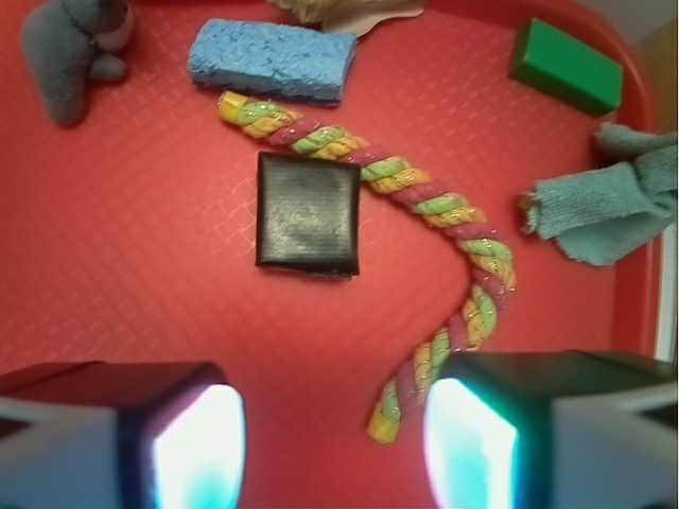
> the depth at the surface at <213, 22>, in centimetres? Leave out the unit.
14.7
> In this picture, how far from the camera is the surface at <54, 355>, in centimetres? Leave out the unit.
15.1
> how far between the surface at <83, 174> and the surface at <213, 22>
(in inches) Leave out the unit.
3.6
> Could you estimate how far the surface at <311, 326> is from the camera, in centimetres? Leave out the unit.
16.5
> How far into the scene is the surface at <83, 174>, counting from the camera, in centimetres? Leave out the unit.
15.5
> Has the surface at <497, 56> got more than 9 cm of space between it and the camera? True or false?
true
